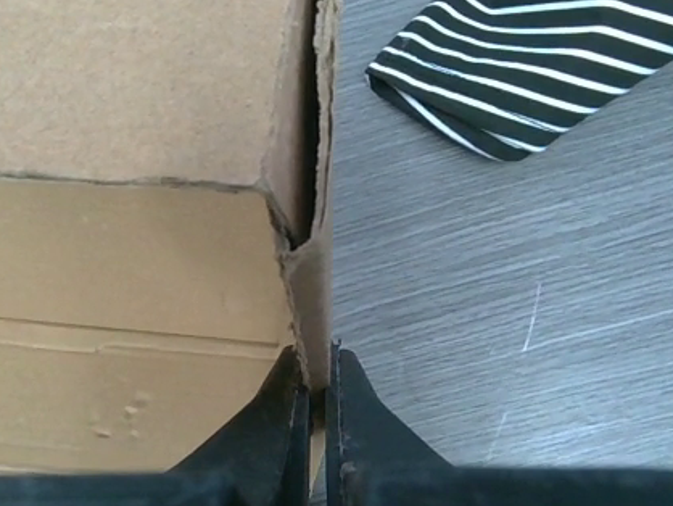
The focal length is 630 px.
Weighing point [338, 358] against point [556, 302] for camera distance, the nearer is point [338, 358].
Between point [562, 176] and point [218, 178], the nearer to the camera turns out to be point [218, 178].
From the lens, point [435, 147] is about 0.270m away.
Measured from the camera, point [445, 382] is 0.248m away.
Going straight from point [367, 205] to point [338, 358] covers 0.144m.
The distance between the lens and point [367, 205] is 0.267m.
